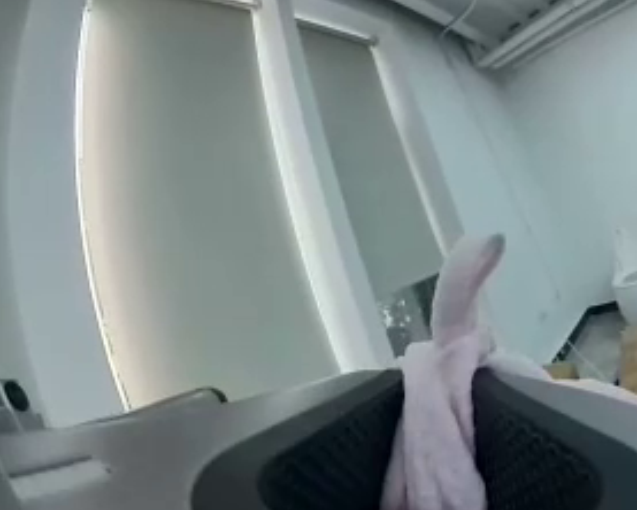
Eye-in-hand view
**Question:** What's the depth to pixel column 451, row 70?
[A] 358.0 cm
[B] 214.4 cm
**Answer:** B

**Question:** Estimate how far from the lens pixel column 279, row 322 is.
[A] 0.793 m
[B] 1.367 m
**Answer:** B

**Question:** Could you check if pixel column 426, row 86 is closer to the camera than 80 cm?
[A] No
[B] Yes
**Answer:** A

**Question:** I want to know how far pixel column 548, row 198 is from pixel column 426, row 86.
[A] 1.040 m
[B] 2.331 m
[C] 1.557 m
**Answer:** C

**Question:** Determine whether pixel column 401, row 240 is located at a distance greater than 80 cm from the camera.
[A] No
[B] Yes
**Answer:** B

